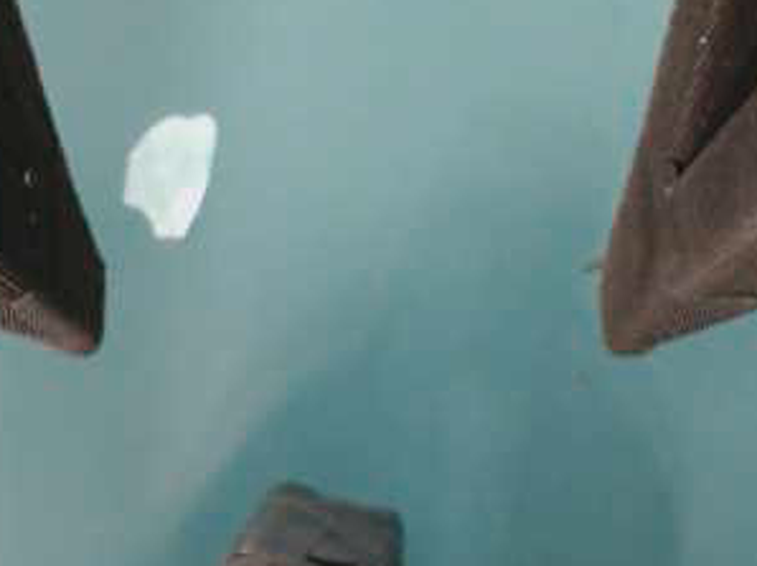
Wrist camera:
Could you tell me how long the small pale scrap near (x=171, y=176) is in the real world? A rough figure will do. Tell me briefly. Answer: From one end to the other, the small pale scrap near (x=171, y=176) is roughly 2 centimeters.
